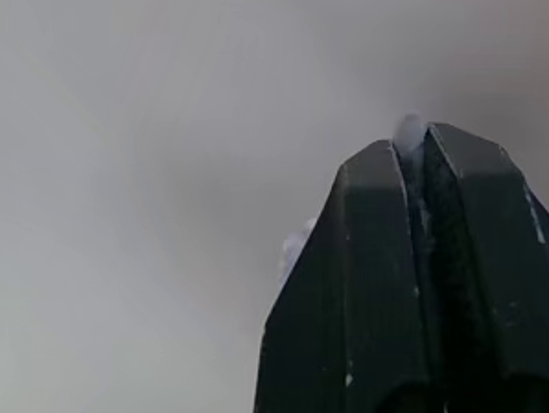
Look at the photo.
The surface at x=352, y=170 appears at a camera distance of 8.0 centimetres.
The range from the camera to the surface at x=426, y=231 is 8.0 centimetres.
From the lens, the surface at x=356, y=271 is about 6.6 centimetres away.
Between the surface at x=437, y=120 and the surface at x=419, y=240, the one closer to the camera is the surface at x=419, y=240.
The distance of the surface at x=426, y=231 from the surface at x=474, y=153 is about 1.0 centimetres.
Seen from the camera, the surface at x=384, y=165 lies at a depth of 8.0 centimetres.
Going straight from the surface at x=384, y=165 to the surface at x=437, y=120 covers 7.4 centimetres.
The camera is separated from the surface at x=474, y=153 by 7.9 centimetres.
